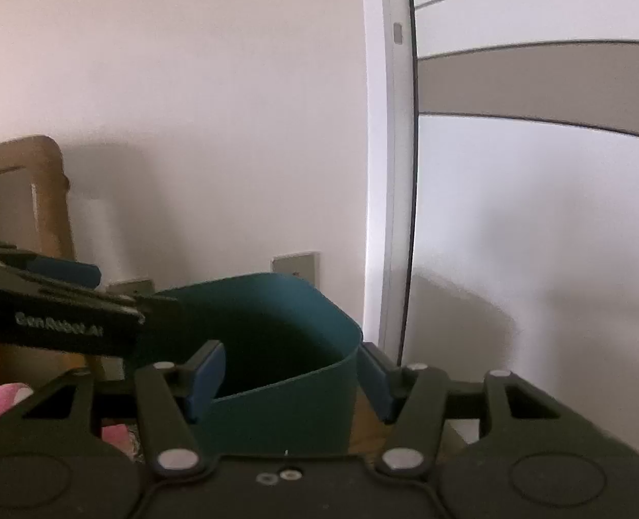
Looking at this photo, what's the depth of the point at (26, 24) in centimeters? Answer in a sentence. The point at (26, 24) appears at a camera distance of 38.0 centimeters.
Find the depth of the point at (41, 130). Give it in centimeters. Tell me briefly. The camera depth at the point at (41, 130) is 45.4 centimeters.
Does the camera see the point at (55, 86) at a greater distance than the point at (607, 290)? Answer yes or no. Yes
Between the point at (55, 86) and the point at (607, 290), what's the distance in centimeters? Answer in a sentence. The estimated distance from the point at (607, 290) to the point at (55, 86) is 80.2 centimeters.
